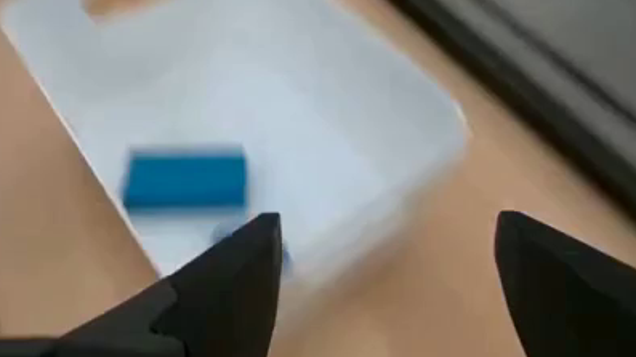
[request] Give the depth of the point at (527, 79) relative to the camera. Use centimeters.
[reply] ~32cm
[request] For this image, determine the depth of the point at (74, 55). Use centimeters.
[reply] ~27cm
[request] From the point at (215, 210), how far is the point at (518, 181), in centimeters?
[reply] ~17cm
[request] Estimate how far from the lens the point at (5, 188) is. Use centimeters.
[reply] ~27cm
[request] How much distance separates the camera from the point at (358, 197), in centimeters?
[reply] ~27cm
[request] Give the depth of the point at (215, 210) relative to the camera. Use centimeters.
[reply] ~27cm
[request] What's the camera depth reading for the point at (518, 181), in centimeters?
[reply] ~29cm
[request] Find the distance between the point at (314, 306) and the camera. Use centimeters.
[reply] ~24cm
